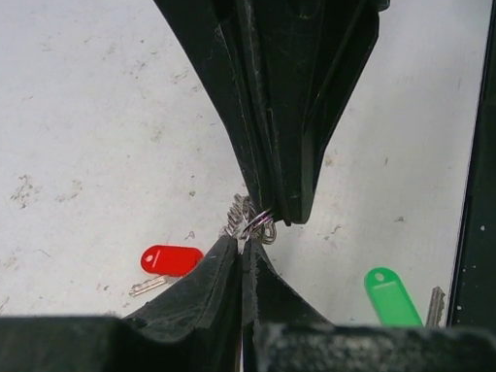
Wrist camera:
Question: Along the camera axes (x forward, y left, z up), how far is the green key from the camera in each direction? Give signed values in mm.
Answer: [257, -81, -60]

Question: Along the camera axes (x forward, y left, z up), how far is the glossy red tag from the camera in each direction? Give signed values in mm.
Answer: [297, 60, -45]

